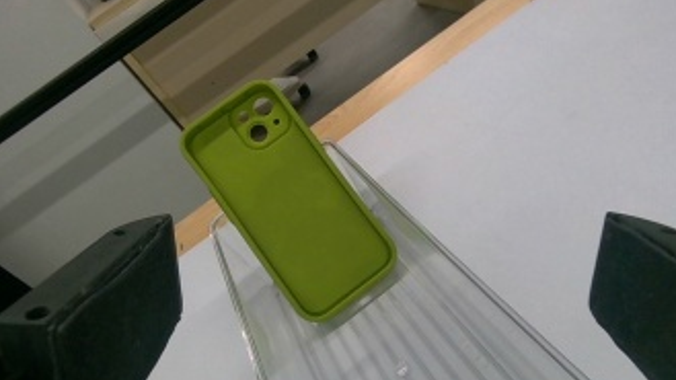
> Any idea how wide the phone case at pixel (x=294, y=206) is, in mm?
74 millimetres
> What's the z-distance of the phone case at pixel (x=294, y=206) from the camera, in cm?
29.3 centimetres
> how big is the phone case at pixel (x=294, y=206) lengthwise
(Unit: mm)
155 millimetres
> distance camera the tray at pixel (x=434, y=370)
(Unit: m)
0.235 metres
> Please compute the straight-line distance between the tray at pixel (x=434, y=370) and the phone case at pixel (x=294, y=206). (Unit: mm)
131 millimetres
